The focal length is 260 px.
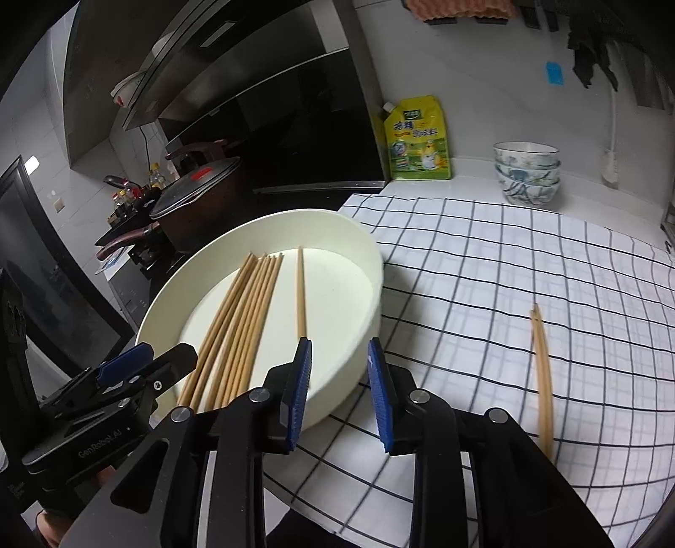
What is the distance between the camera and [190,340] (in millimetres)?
288

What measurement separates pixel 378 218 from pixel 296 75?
1.138 feet

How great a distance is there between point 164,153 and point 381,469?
4.076 feet

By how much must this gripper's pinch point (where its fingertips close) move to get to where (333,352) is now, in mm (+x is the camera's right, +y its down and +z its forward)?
(-7, 21, 99)

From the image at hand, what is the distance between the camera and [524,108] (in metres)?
0.287

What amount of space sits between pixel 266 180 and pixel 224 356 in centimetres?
55.9

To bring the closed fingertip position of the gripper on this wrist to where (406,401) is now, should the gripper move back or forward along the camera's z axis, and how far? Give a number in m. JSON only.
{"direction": "back", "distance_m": 0.052}

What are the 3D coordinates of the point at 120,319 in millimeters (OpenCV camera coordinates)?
(-1873, 270, 1622)

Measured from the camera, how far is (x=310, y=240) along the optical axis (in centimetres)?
34.1

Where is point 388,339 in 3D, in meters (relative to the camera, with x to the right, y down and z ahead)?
(0.049, 0.051, 0.248)

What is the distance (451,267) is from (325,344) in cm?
17.4

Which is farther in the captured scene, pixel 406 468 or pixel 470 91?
pixel 470 91

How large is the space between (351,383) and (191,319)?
0.253 m

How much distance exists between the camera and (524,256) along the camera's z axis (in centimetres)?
26.6

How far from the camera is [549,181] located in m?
0.263

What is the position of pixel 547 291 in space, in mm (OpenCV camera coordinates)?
(235, 4, 223)

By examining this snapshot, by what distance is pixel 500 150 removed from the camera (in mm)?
290

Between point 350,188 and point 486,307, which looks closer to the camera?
point 486,307

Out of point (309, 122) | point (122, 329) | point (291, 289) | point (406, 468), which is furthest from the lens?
point (122, 329)

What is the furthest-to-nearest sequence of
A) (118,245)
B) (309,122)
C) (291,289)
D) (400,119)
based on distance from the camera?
(309,122), (400,119), (118,245), (291,289)

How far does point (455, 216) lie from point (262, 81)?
49.9cm

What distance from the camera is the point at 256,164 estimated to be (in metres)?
0.628

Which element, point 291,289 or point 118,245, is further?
point 118,245

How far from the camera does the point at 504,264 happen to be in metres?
0.269

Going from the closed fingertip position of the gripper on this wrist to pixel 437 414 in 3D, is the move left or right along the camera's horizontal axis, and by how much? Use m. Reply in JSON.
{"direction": "right", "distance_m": 0.029}

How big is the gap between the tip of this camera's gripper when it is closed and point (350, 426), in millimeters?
104

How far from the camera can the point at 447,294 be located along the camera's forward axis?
0.871 feet
